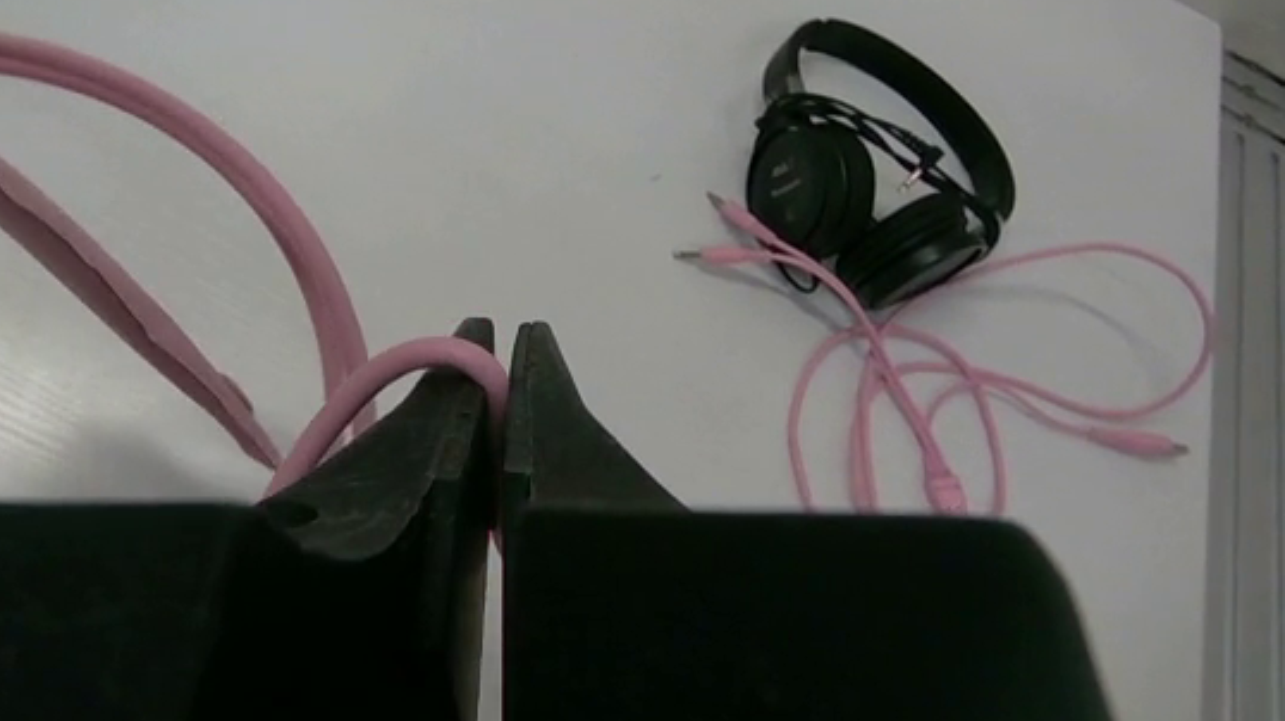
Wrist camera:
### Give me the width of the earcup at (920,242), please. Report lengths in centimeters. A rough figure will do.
4 centimeters.

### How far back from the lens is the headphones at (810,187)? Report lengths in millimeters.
452 millimeters.

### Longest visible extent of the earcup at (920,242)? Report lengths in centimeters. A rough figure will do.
7 centimeters.

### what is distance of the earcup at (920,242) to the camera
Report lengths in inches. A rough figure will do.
18 inches.

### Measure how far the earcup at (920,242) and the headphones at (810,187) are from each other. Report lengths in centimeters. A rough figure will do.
6 centimeters.

